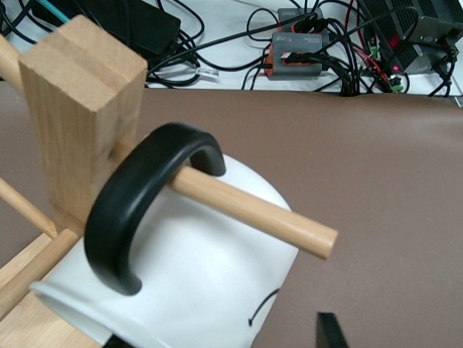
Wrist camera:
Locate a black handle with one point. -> <137, 211>
